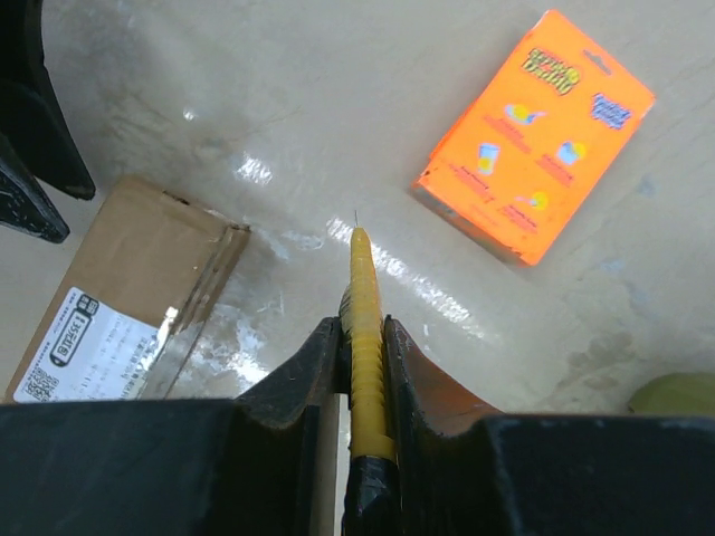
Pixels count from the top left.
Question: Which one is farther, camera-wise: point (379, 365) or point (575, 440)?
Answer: Point (379, 365)

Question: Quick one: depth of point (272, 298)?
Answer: 33.8cm

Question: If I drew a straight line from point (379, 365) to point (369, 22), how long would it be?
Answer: 30.9cm

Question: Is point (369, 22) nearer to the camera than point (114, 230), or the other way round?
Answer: Point (114, 230)

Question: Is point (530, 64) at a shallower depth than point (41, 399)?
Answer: Nope

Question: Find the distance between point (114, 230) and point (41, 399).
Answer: 10.7cm

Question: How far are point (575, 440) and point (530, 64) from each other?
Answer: 33.0cm

